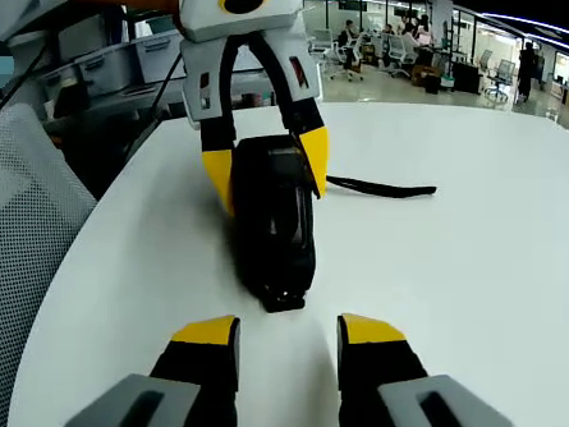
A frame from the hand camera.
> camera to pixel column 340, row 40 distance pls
Approximately 475.6 centimetres
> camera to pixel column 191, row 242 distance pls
Approximately 21.4 centimetres
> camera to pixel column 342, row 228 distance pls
Approximately 22.0 centimetres
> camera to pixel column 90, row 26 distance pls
Approximately 133.3 centimetres
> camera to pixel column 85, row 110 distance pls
Approximately 85.1 centimetres
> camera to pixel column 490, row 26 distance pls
Approximately 346.7 centimetres
